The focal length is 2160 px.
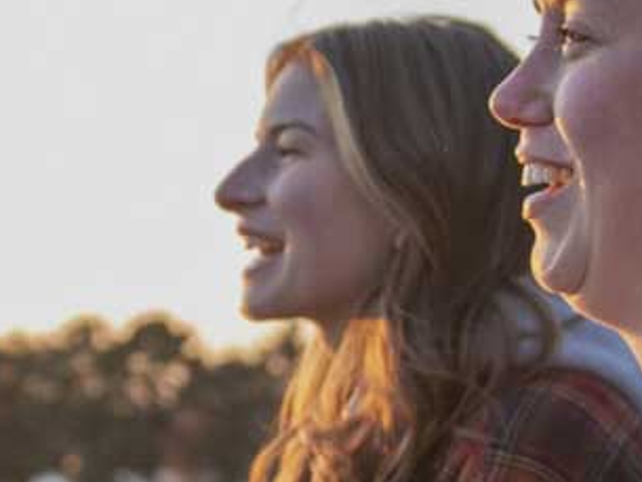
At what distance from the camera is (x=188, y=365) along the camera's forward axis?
36810 mm

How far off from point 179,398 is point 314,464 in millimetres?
35379

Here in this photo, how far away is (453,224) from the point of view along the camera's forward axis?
1772mm

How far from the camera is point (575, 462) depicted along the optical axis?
146 centimetres

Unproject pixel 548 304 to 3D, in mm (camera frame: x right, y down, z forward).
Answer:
(173, 49, 1714)

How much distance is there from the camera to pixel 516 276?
1.75m

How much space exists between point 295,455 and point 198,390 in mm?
34743

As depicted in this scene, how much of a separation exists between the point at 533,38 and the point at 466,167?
0.82 m

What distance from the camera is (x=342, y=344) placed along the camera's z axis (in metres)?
1.83

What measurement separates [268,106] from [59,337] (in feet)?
121

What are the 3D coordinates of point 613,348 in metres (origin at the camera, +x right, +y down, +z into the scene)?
(0.21, 0.08, 1.63)

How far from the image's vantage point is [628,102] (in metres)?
0.87

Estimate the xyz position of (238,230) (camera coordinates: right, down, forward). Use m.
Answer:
(-0.07, -0.01, 1.83)

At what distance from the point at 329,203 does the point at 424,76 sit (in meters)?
0.13

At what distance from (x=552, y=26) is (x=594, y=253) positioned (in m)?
0.11

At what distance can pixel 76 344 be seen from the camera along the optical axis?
1502 inches

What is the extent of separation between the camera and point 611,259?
889 millimetres

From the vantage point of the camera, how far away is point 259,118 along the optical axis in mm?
1881
